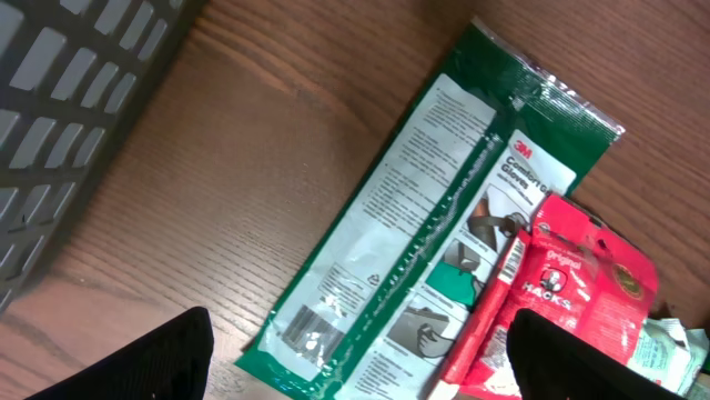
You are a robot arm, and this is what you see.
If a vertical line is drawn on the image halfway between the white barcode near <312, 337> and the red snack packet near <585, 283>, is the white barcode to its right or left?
left
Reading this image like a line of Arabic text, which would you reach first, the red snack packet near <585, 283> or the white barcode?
the red snack packet
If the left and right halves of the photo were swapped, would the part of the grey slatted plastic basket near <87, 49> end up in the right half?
yes
